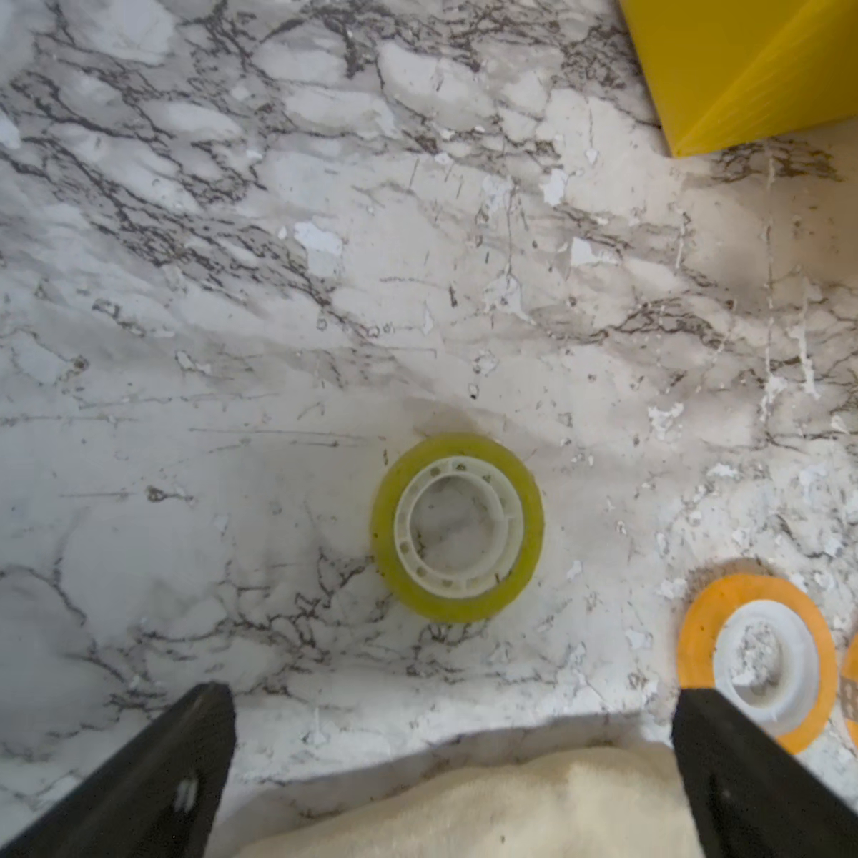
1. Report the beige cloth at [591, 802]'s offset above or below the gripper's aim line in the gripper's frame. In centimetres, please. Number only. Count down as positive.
5.9
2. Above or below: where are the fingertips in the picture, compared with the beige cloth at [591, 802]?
above
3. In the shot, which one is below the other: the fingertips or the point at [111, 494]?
the fingertips
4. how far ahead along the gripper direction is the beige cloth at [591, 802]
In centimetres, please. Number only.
1.5
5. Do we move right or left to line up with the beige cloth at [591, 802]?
right
